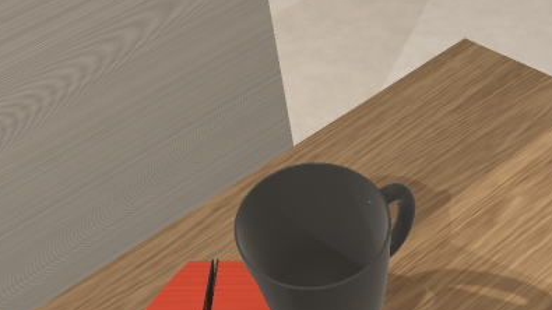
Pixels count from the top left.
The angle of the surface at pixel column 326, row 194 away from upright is 1 deg.
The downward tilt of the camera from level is 45 deg.
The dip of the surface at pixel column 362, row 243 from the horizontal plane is 86 deg.
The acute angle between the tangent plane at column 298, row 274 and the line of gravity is 90 deg.
